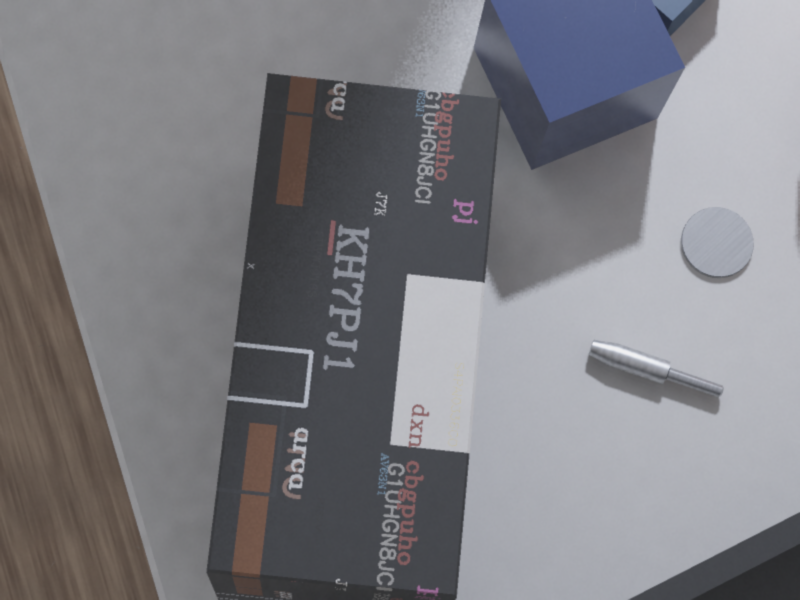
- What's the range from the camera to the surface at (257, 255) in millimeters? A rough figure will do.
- 506 mm
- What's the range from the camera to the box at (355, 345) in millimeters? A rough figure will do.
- 501 mm
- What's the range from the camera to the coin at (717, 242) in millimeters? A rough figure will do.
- 593 mm
